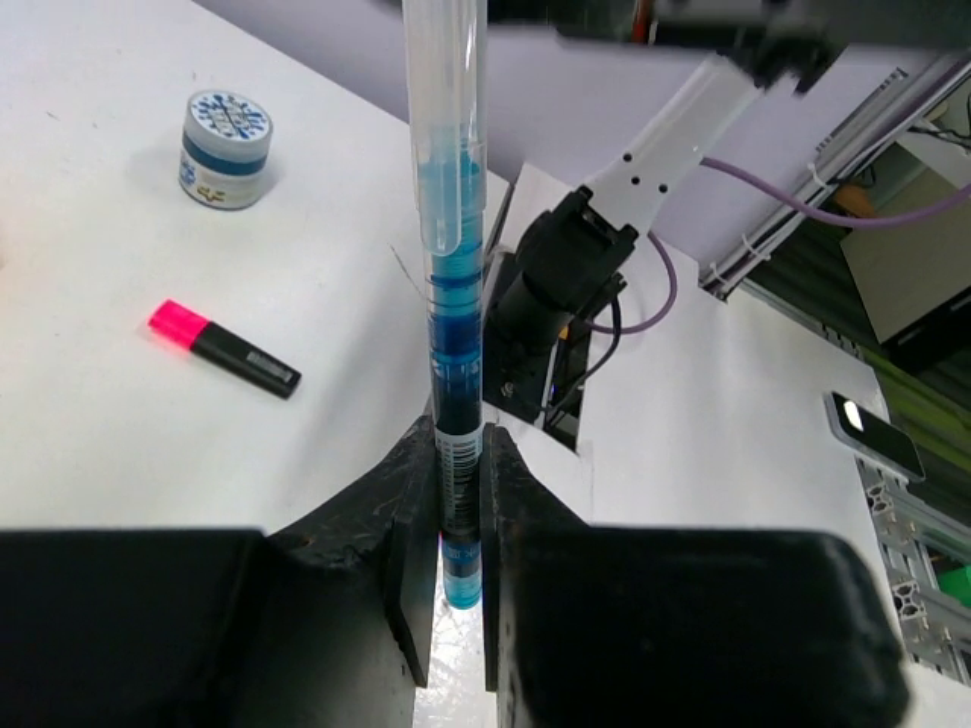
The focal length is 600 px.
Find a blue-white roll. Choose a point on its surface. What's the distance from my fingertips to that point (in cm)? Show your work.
Where the fingertips would meet: pixel (461, 436), depth ≈ 14.9 cm
Blue-white roll: pixel (228, 132), depth ≈ 45.2 cm
Ahead = object depth − fingertip depth = 45.2 − 14.9 = 30.3 cm
Right of the fingertips ≈ -19.0 cm
Down from the fingertips ≈ -19.8 cm
Total distance = √(ahead² + right² + down²) = √(30.3² + (-19.0)² + (-19.8)²) = 40.9 cm
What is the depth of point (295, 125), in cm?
60.7
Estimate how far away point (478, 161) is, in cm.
9.1
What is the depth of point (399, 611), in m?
0.084
